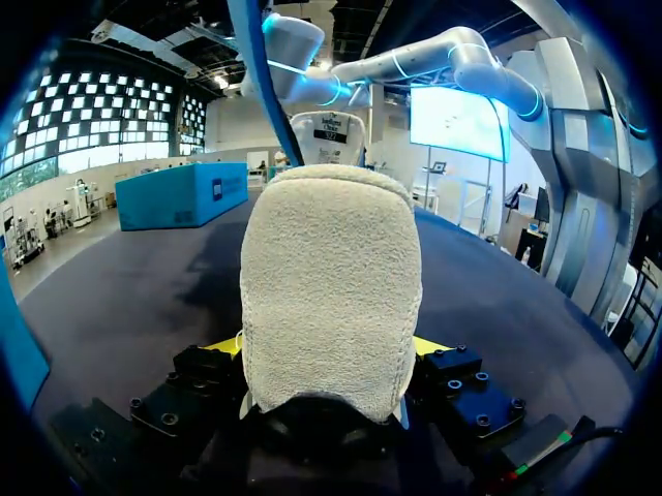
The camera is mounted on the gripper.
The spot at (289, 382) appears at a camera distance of 6.7 cm.
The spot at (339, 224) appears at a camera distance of 7.2 cm.
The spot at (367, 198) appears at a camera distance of 7.2 cm.
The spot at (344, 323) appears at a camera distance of 7.0 cm.
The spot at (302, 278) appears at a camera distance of 7.2 cm.
